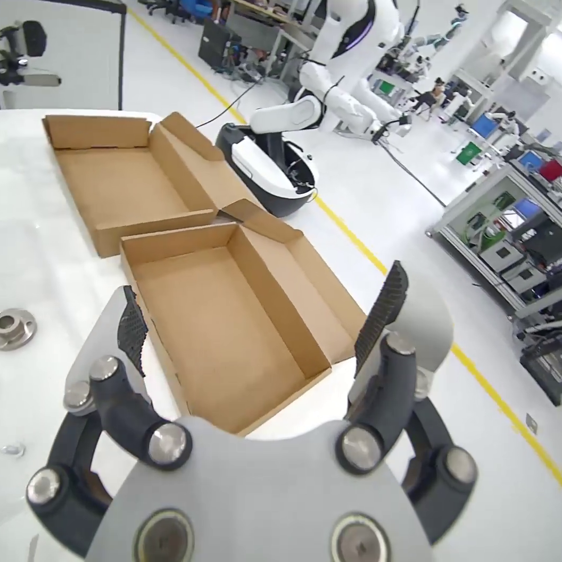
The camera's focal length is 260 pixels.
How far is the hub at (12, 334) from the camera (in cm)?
32.3
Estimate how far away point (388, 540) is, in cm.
4.3
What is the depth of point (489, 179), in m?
2.220
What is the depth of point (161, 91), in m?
2.419
